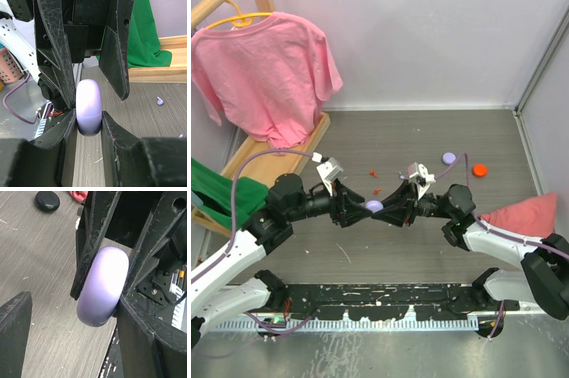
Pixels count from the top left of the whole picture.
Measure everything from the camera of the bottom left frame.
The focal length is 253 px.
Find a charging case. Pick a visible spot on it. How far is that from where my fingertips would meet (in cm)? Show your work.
Where the fingertips would meet: pixel (72, 297), depth ≈ 14.9 cm
Charging case: pixel (46, 200), depth ≈ 48.2 cm
Ahead = object depth - fingertip depth = 48.2 - 14.9 = 33.3 cm
Right of the fingertips ≈ -5.4 cm
Down from the fingertips ≈ -14.7 cm
Total distance = sqrt(ahead^2 + right^2 + down^2) = sqrt(33.3^2 + (-5.4)^2 + (-14.7)^2) = 36.8 cm
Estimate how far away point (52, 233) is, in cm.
47.8
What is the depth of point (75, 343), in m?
0.397
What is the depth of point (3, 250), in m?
0.419
